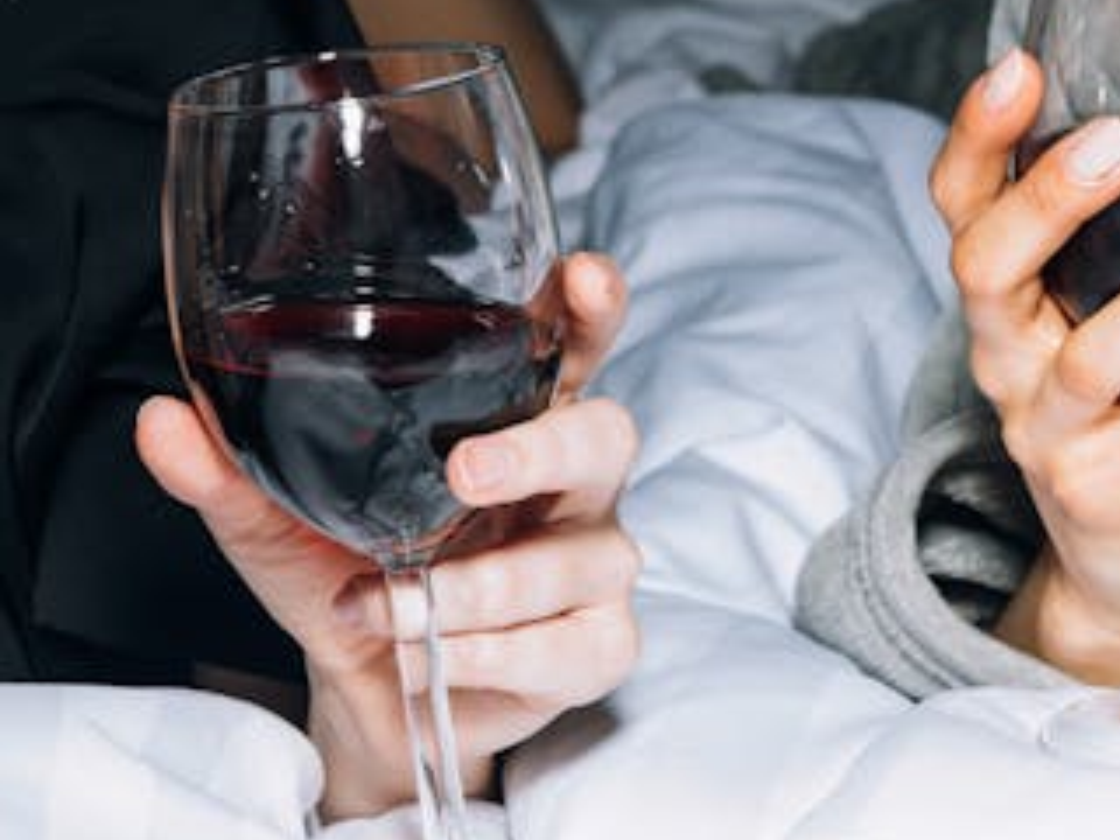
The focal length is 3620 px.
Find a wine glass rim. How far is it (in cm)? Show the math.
Position in the image: (330, 57)
Edges: (173, 96), (502, 57)
Size in pixels = √((502 − 173)² + (96 − 57)²) = 331 px
Physical size ≈ 6.9 cm
Distance from the camera = focal length × physical size / size in pixels = 3620 × 6.9 / 331 = 75.5 cm
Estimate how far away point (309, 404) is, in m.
0.722
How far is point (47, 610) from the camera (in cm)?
95.0
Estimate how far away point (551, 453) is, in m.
0.769
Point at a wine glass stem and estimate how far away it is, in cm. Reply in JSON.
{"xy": [432, 729], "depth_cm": 83.2}
